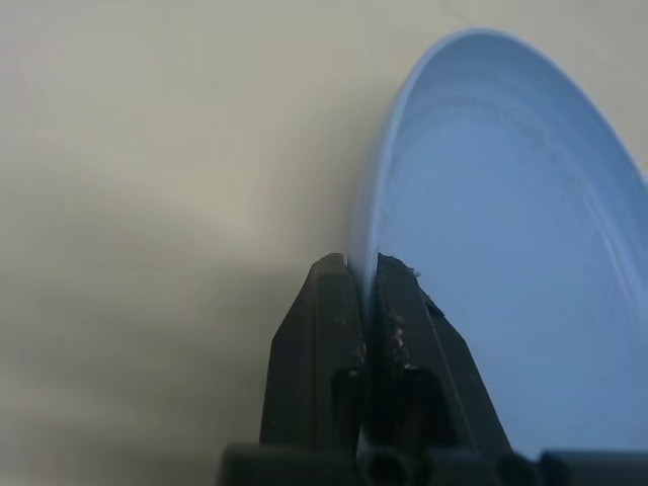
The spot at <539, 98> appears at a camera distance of seven inches.
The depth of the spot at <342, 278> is three inches.
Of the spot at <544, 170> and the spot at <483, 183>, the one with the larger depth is the spot at <544, 170>.
